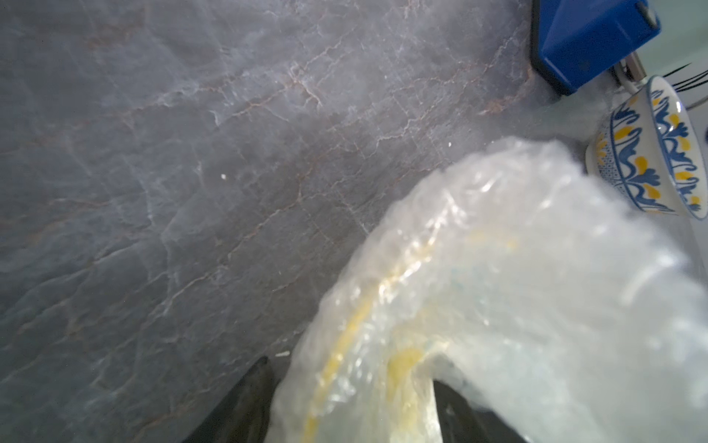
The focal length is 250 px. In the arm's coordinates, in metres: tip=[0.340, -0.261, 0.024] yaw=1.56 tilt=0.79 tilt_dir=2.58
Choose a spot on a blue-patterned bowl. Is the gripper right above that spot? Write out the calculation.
Blue-patterned bowl: at (645, 155)
Going straight down, the gripper lands at: (334, 351)
Error right in the picture ≈ 0.240 m
Error up in the picture ≈ 0.115 m
Picture right, in the arm's axes = (cos(yaw), sin(yaw)) = (cos(1.56), sin(1.56)) = (0.011, 1.000)
Picture up, in the arm's axes = (-sin(yaw), cos(yaw)) = (-1.000, 0.011)
Move = error right × picture right + error up × picture up = 0.240 × (0.011, 1.000) + 0.115 × (-1.000, 0.011) = (-0.112, 0.241) m
Goal = tip + move = (0.340, -0.261) + (-0.112, 0.241) = (0.228, -0.020) m
Length of the move = √((-0.112)² + 0.241²) = 0.266 m
Lined up (within 0.02 m)? 0.266 ≥ 0.02, so no
